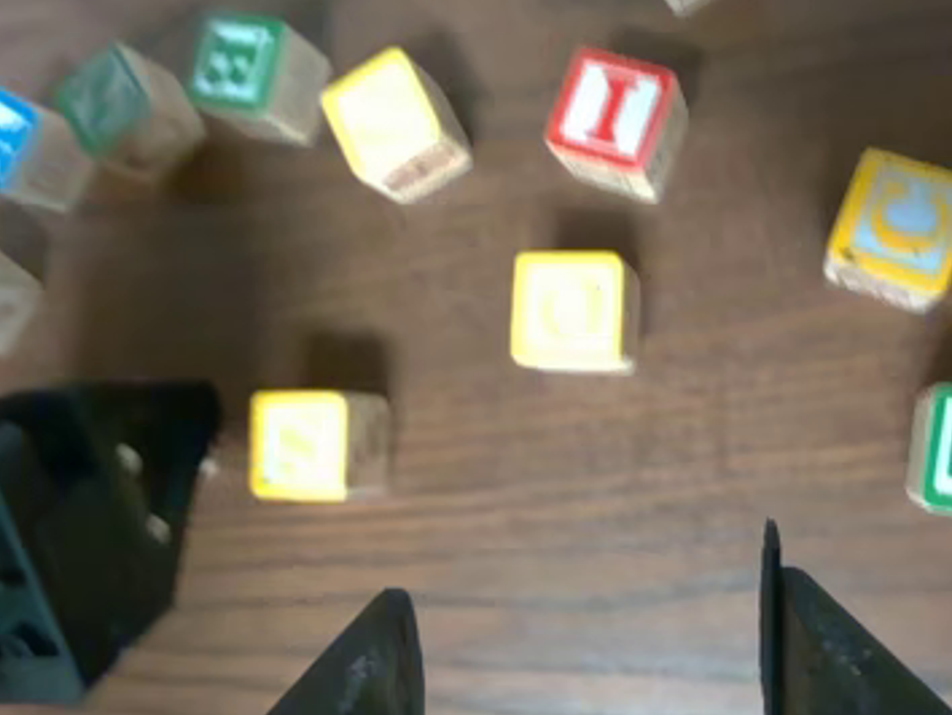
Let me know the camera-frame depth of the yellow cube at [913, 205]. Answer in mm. 218 millimetres
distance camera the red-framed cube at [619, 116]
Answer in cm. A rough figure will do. 24 centimetres
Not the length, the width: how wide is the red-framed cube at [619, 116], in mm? 36 millimetres
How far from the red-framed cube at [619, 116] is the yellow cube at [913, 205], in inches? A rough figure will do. 3 inches
